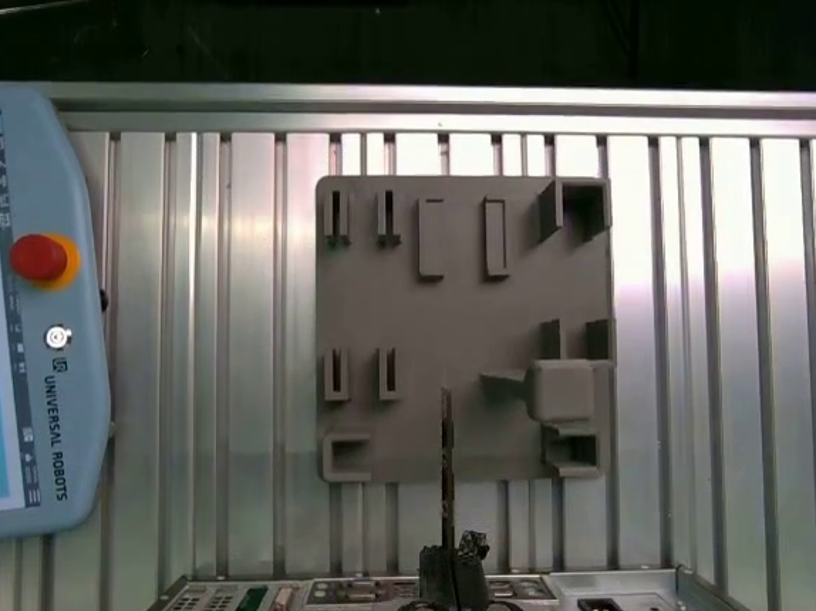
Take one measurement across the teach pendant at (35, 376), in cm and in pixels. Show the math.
True size ~ 29.0 cm
Opposite edges: (35, 88), (35, 534)
Size in the image = 534 - 88 = 446 px
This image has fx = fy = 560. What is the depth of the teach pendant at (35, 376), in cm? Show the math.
Distance = focal length * true size / size in the image = 560 * 29.0 / 446 = 36.4 cm
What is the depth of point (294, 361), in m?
0.398
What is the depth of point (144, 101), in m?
0.400
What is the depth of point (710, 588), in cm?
35.9
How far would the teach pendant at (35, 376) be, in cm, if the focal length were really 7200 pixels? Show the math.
Distance = focal length * true size / size in the image = 7200 * 29.0 / 446 = 468.2 cm
